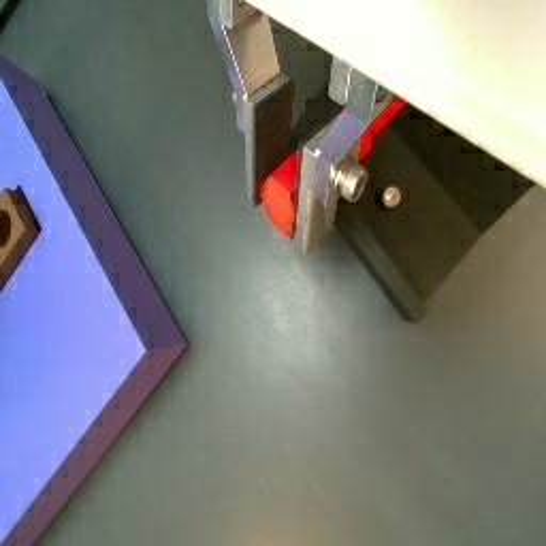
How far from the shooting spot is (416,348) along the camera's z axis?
0.20m

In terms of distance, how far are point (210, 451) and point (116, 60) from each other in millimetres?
249

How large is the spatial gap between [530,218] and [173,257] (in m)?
0.23

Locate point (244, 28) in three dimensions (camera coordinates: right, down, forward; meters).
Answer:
(-0.008, -0.068, 0.121)

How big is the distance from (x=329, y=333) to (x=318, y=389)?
28 millimetres

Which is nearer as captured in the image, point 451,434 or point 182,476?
point 451,434

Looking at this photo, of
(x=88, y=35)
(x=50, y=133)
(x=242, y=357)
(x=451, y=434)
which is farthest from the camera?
(x=88, y=35)

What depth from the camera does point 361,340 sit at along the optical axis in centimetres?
21.2

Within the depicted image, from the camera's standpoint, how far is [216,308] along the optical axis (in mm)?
240

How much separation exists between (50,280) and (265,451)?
0.538 feet

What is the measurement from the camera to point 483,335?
194 mm

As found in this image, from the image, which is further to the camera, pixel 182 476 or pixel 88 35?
pixel 88 35

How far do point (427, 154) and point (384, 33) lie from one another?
0.15 m

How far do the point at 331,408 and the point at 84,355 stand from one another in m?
0.16

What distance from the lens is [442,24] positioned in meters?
0.06

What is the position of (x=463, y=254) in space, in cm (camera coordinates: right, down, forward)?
(11.5, -0.9, 19.3)

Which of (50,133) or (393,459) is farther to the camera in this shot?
(50,133)

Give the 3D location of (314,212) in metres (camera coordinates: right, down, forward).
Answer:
(0.018, -0.018, 0.127)

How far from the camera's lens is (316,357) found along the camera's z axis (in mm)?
219

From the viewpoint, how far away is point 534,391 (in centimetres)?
18.5

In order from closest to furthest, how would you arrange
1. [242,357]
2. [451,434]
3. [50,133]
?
[451,434] < [242,357] < [50,133]

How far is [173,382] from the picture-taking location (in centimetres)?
24.5

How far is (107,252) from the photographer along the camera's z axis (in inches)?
8.72
